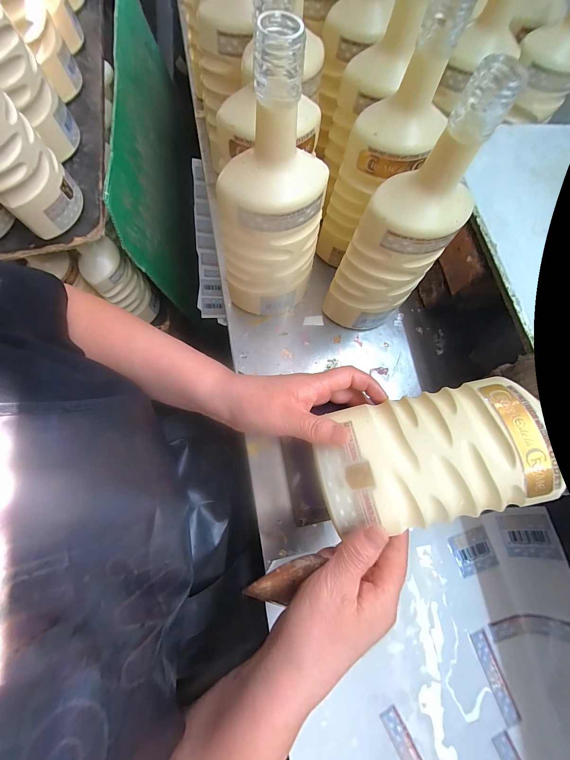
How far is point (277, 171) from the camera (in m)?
0.238
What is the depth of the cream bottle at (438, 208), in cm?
28.1
